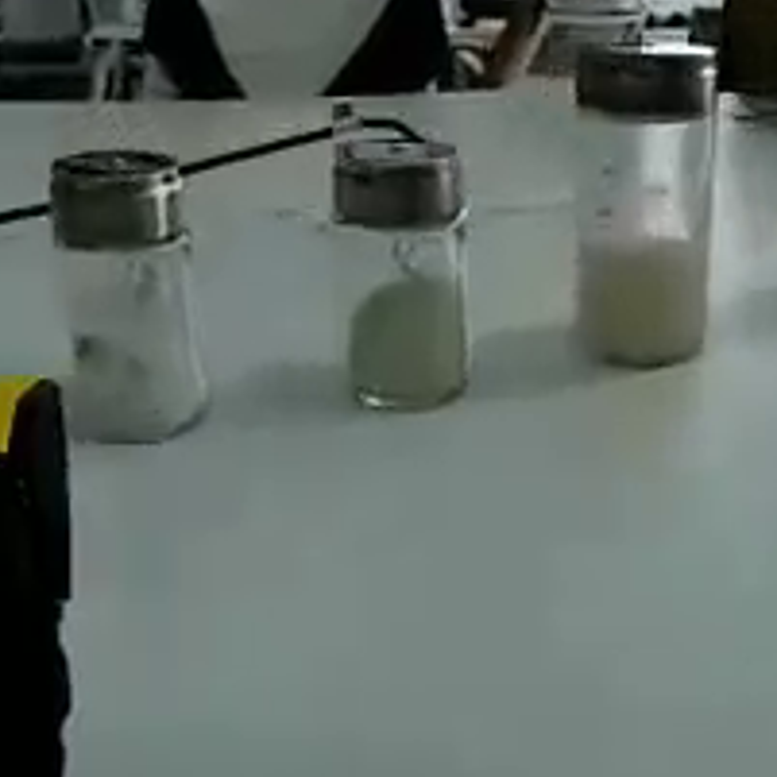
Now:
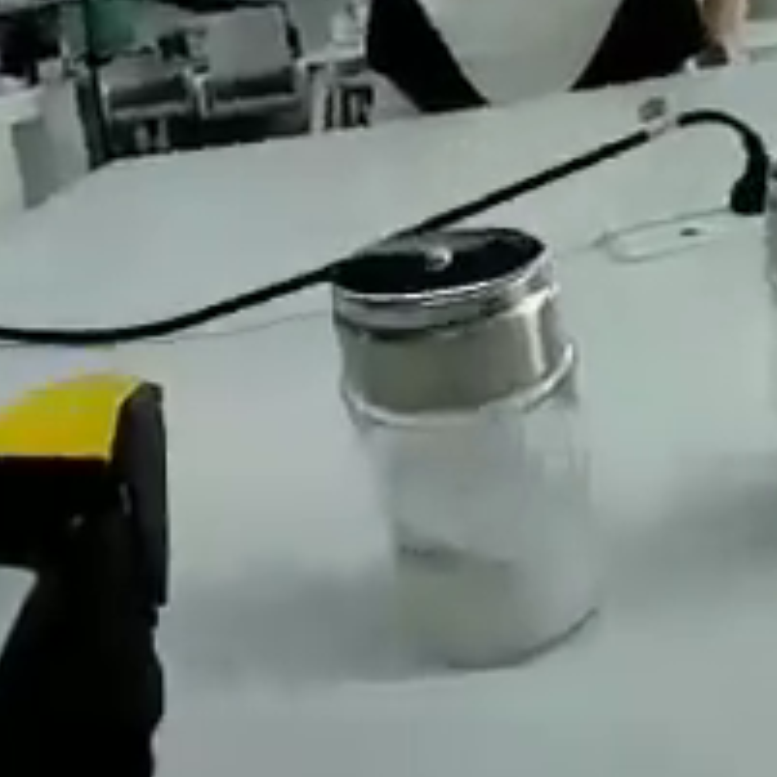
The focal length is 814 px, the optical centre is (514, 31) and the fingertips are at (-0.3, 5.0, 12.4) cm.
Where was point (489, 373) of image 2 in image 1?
[134, 229]
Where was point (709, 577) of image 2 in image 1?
[284, 413]
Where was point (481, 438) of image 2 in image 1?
[128, 272]
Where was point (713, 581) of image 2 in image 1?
[286, 416]
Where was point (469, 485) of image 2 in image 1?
[121, 308]
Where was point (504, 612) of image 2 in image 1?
[141, 401]
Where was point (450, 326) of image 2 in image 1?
[114, 196]
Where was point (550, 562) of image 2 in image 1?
[172, 371]
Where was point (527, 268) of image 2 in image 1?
[163, 171]
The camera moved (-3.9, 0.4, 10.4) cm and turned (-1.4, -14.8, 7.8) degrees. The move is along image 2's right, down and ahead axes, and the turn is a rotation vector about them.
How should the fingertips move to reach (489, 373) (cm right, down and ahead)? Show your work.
Match in image 1: (134, 229)
Lens distortion: too large to triangulate
Depth ~ 13.2 cm
Right of the camera ~ -0.4 cm
Down from the camera ~ 5.9 cm
From the fingertips = (right, down, depth) - fingertips = (-0.4, 5.9, 13.2) - (-0.3, 5.0, 12.4) = (-0.1, 0.9, 0.8) cm
Would closing now pinch that exact spot? maybe
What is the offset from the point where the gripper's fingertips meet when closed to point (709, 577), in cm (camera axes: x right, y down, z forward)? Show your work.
Match in image 1: (284, 413)
Lens distortion: too large to triangulate
Depth ~ 15.1 cm
Right of the camera ~ 4.4 cm
Down from the camera ~ 12.4 cm
From the fingertips = (right, down, depth) - fingertips = (4.4, 12.4, 15.1) - (-0.3, 5.0, 12.4) = (4.7, 7.4, 2.7) cm
Would closing now pinch that exact spot? no
